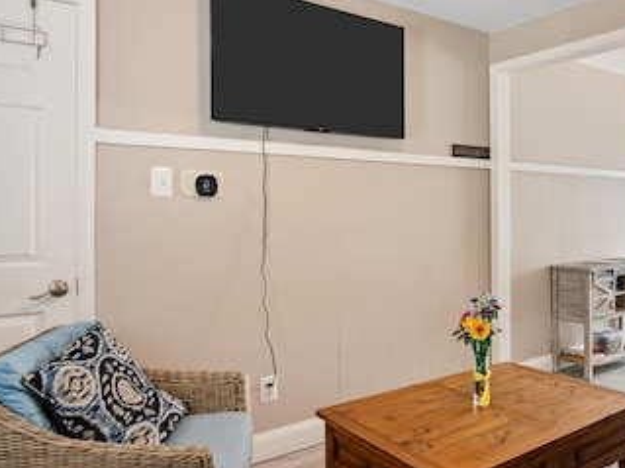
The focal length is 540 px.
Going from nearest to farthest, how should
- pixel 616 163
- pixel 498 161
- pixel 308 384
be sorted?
1. pixel 308 384
2. pixel 498 161
3. pixel 616 163

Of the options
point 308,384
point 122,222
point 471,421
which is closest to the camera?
point 471,421

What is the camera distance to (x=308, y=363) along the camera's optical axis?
115 inches

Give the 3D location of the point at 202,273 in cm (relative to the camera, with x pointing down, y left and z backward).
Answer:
(18, 49, -266)

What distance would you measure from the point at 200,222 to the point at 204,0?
1037 millimetres

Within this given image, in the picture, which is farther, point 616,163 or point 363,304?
point 616,163

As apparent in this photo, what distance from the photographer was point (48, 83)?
7.66 feet

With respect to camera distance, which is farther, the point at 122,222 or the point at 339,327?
the point at 339,327

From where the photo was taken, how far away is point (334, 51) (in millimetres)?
2878

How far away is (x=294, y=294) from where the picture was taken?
288cm

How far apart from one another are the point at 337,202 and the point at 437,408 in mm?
1263

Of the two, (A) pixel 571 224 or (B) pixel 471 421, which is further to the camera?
(A) pixel 571 224

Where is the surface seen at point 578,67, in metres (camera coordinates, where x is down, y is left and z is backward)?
(-1.36, -2.18, -4.15)

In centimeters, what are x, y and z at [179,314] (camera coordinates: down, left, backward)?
(37, 58, -261)

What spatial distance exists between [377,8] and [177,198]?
1.57 m

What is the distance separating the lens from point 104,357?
2.00m

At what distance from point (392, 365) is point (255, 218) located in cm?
123

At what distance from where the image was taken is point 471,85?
11.5ft

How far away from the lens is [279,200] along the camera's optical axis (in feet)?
9.27

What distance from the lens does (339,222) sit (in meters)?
3.00

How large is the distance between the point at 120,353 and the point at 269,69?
1448 millimetres

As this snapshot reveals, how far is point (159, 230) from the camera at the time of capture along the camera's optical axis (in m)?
2.56

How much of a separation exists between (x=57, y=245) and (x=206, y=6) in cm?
126
